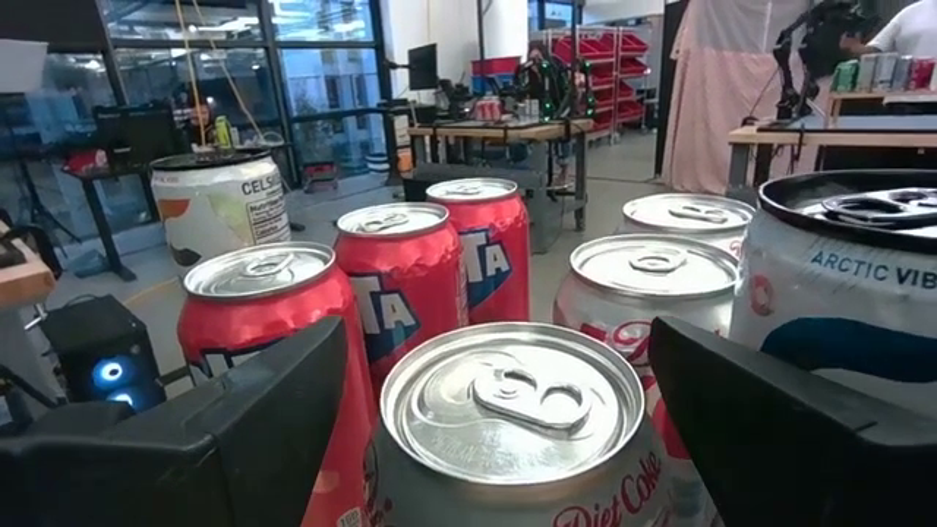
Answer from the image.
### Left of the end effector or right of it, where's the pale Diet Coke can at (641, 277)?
right

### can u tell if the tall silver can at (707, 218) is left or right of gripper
right

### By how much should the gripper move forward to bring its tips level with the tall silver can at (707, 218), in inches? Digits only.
4

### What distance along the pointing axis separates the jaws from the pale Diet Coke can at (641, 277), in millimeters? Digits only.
40

